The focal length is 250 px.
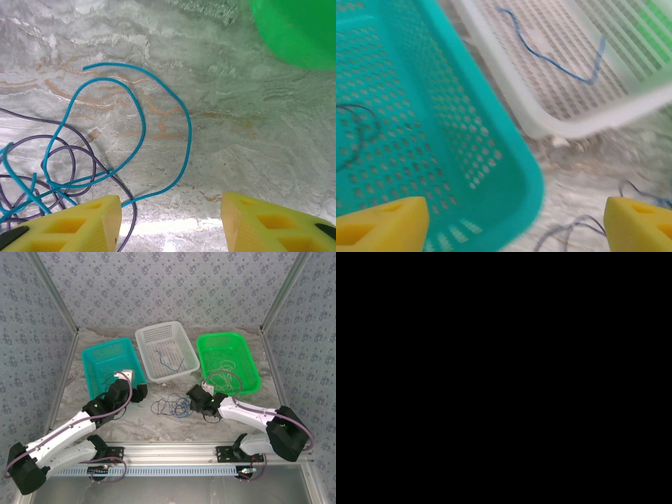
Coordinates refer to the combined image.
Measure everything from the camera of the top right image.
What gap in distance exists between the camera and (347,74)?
28.4 centimetres

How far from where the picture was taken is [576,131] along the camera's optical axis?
19.0 centimetres

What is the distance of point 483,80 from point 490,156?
59mm

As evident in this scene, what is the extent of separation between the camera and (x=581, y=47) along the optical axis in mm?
378

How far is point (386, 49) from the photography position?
12.10 inches

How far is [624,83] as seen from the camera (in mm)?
361

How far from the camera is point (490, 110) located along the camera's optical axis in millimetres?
183

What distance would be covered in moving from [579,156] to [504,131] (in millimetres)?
156

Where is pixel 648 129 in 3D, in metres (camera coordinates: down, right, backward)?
(0.005, 0.199, -0.340)

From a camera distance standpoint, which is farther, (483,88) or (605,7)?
(605,7)

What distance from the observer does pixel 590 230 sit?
26.4 centimetres

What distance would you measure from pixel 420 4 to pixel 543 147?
0.643ft

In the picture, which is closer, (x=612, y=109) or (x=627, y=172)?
(x=612, y=109)

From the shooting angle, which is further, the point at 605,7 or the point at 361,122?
the point at 605,7

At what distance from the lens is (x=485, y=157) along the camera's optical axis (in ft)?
0.672

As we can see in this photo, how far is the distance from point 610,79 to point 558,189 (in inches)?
7.38

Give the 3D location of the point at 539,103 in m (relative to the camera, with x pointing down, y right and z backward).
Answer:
(-0.029, 0.045, -0.315)
